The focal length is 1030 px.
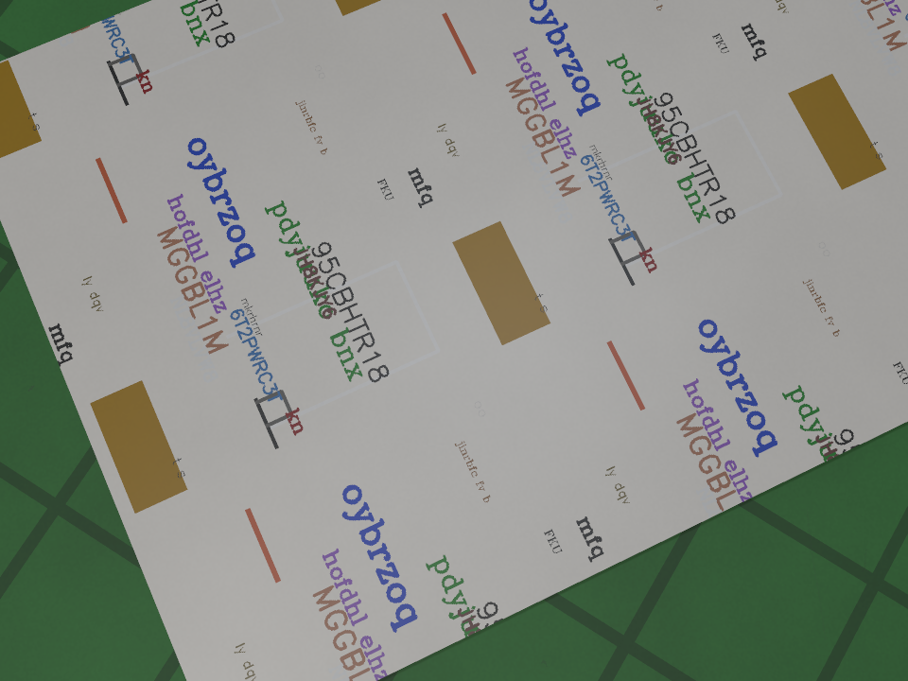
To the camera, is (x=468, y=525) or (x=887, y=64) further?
(x=887, y=64)

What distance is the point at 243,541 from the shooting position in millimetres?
217

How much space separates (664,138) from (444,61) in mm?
54

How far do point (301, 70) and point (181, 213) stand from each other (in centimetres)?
4.3

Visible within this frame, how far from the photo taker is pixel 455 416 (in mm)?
223

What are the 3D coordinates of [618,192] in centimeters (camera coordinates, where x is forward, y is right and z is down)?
(23.3, 3.7, -3.4)

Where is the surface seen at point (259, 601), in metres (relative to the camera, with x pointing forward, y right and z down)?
(0.214, -0.040, 0.054)

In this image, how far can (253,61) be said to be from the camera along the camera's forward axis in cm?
23.7

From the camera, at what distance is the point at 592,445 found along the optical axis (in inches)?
8.75

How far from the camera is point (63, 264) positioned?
227 millimetres

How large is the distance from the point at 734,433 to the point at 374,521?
0.080m

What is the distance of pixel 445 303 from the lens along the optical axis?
0.227m

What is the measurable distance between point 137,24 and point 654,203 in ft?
0.413

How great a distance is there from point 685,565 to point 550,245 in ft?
0.253

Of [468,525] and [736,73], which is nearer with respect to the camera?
[468,525]

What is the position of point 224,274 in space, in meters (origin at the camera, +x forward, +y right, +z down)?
(0.227, -0.051, -0.015)

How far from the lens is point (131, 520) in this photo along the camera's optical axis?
0.217 m

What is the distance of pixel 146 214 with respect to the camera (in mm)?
229

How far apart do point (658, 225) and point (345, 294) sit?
0.072 m

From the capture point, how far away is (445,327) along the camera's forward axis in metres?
0.226
